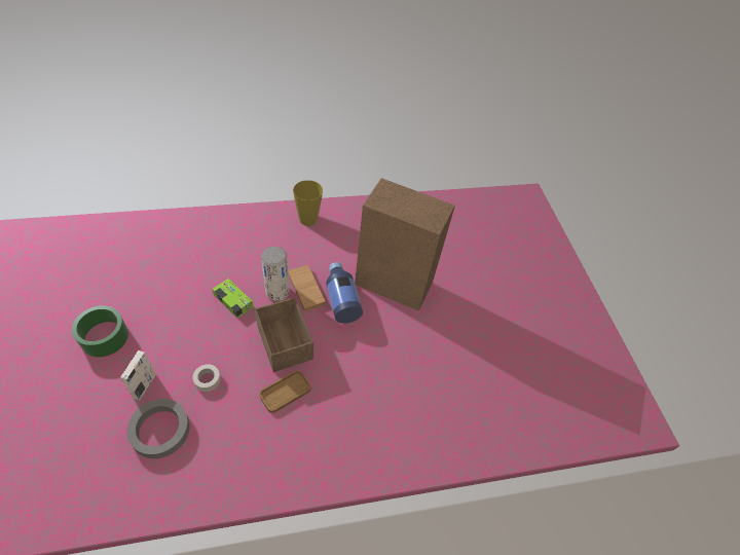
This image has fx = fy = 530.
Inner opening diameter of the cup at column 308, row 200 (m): 0.068
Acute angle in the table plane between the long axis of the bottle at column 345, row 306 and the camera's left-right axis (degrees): 76
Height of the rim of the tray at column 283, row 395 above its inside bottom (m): 0.008
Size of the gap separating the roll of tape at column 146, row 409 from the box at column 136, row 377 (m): 0.025
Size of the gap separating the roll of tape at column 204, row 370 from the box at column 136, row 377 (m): 0.077
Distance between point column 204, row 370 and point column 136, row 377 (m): 0.126
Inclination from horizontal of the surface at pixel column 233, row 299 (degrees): 1
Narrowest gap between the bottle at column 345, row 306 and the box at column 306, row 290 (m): 0.012
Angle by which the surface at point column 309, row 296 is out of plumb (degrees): 90
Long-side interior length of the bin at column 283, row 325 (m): 0.111
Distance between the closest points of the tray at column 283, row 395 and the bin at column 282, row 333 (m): 0.017
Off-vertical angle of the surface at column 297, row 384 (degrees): 90
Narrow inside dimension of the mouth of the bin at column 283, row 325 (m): 0.080
